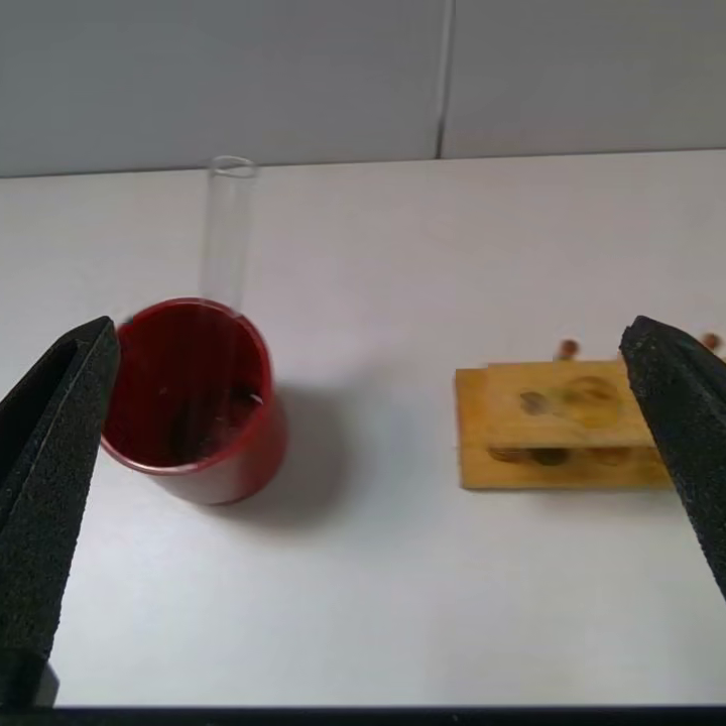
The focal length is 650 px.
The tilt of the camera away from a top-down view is 24°.
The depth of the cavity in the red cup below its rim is 93mm.
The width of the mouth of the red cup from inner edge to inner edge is 76mm.
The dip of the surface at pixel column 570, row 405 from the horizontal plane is 4°.
